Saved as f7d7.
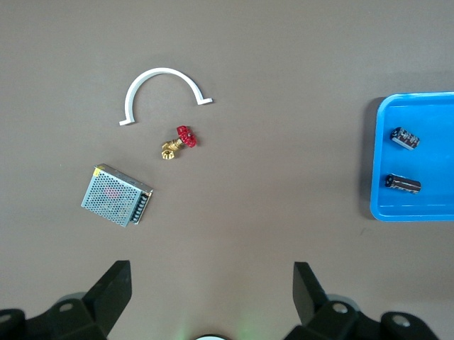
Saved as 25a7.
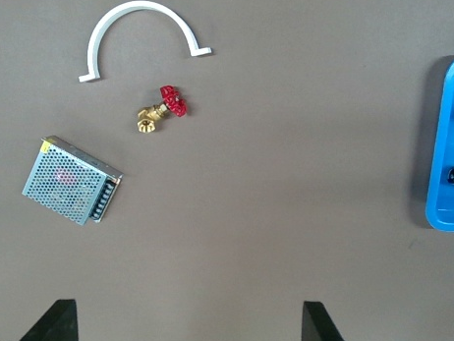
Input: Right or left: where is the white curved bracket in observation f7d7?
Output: Left.
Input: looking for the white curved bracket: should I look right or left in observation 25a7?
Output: Left.
